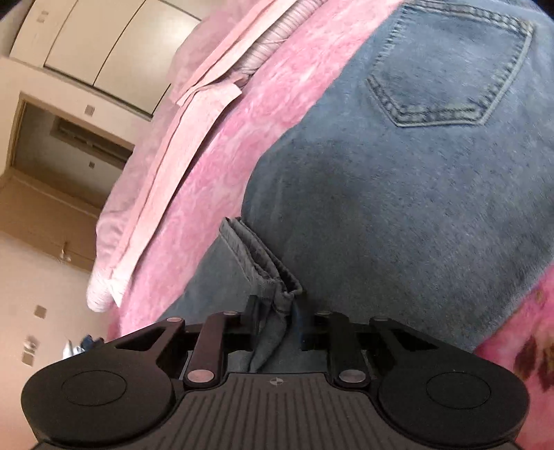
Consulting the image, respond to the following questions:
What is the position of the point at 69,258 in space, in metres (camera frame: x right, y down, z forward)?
(-1.722, 0.142, 1.610)

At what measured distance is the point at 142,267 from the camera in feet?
2.522

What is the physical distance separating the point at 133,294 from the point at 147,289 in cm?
19.7

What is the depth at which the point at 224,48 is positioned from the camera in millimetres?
518

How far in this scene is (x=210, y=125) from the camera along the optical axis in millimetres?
591

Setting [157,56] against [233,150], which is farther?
[157,56]

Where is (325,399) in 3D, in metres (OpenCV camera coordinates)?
(0.011, 0.036, 0.049)

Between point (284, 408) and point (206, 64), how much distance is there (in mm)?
716

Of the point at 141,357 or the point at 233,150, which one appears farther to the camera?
the point at 233,150

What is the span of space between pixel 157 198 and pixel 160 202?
0.056ft

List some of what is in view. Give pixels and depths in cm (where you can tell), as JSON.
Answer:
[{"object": "leg hems", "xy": [262, 256], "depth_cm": 19.3}, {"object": "back pocket", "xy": [450, 80]}]

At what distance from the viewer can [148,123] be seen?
1.811 metres

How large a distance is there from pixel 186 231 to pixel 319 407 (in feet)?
1.688

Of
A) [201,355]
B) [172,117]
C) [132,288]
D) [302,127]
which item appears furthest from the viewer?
[132,288]

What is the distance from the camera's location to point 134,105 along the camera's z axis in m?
1.701

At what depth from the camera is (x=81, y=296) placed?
1580 mm

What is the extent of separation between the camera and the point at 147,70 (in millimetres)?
1543

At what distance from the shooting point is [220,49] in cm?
51.8
